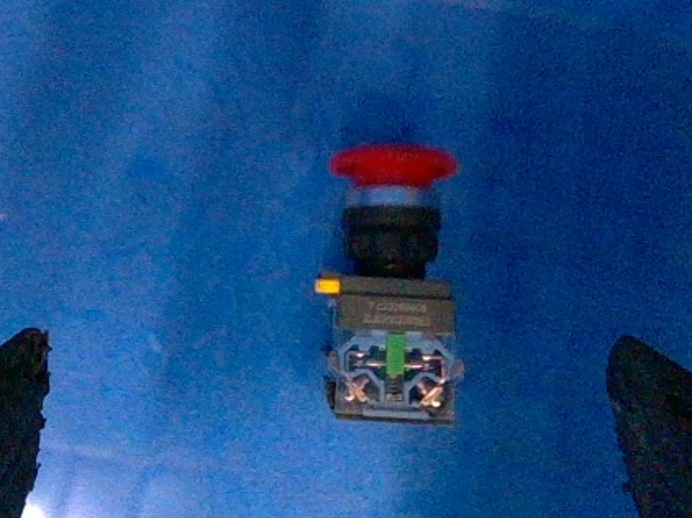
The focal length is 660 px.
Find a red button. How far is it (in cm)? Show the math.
Location: (376, 164)
Edge pixels: (331, 164), (456, 168)
Size in the image = sqrt((456 - 331)**2 + (168 - 164)**2) = 125 px
Real size ~ 4.3 cm
Depth = focal length * real size / size in the image = 660 * 4.3 / 125 = 22.7 cm
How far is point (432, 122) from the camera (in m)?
0.26
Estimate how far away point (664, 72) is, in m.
0.27
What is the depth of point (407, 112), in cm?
26.1
